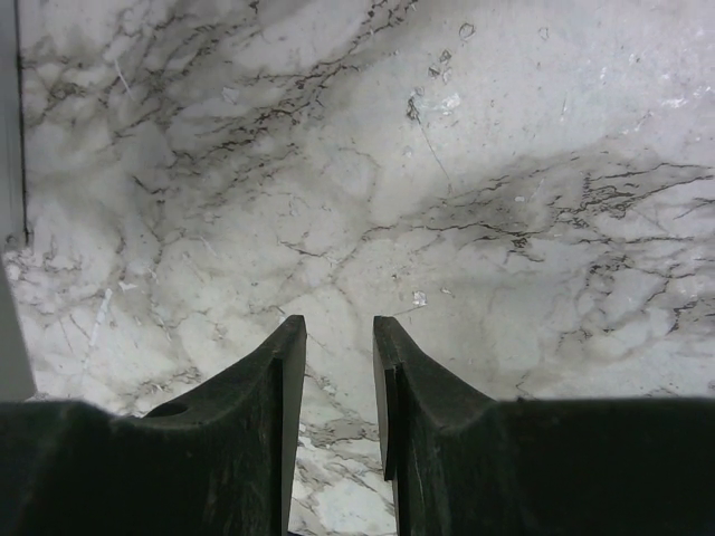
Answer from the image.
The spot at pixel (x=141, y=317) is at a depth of 0.302 metres.
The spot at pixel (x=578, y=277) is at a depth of 0.175 metres.
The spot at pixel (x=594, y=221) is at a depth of 0.167 metres.
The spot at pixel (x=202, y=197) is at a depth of 0.249 metres.
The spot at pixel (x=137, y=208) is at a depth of 0.275 metres.
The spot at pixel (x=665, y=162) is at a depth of 0.153 metres.
